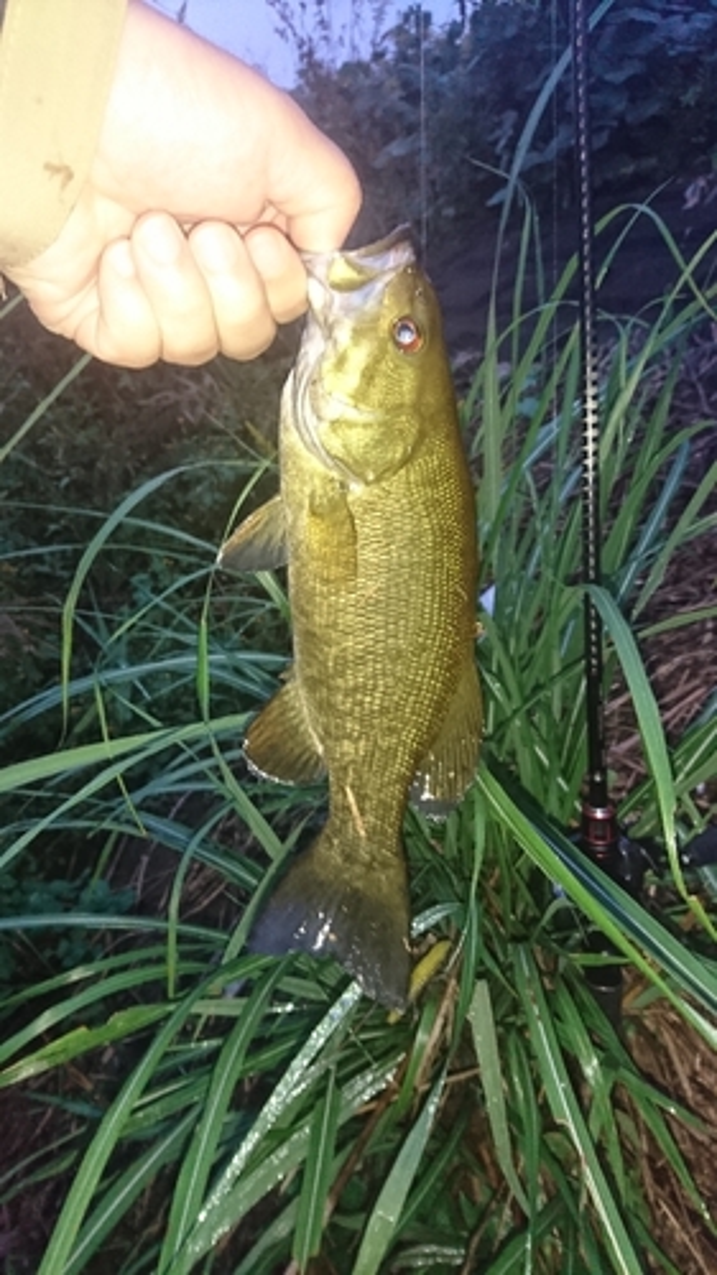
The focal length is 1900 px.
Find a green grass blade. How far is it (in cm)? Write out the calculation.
Pixel: (317, 1174)
Opposite edges: (302, 1268), (332, 1069)
Size in pixels = √((332 - 302)² + (1268 - 1069)²) = 201 px
Physical size ≈ 10.0 cm
Depth = focal length × physical size / size in pixels = 1900 × 10.0 / 201 = 94.5 cm
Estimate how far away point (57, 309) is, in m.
1.023
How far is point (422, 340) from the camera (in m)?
0.893
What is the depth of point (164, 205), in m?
0.951
